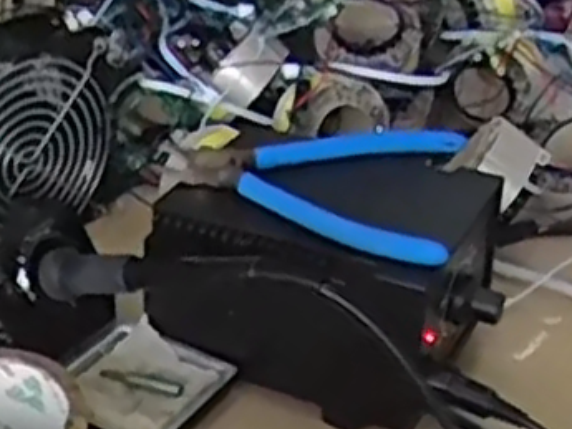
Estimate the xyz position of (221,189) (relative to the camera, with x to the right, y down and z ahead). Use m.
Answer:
(-0.030, -0.011, 0.484)

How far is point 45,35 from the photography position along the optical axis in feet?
1.885

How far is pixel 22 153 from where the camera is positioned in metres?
0.546

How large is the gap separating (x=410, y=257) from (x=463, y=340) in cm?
7.9

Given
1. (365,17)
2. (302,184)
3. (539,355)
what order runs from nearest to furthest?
(302,184) → (539,355) → (365,17)

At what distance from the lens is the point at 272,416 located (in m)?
0.485

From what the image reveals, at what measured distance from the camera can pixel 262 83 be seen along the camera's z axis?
66.5 centimetres

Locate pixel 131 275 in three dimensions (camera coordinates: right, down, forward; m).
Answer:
(-0.066, 0.026, 0.443)

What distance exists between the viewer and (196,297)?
0.479 m

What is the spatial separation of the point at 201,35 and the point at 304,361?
29.7 centimetres

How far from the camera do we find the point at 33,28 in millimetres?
572

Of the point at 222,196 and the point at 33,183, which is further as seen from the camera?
the point at 33,183

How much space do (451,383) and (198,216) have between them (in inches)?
5.35

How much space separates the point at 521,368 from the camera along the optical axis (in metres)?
0.513

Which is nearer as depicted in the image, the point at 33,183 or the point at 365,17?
the point at 33,183

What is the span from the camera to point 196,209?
0.474m

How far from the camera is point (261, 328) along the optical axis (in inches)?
18.64

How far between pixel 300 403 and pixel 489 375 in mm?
94

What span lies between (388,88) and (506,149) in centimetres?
9.9

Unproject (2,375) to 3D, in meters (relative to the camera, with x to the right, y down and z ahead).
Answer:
(-0.122, 0.069, 0.441)

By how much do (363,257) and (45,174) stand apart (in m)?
0.206

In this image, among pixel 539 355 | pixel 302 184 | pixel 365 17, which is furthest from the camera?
pixel 365 17
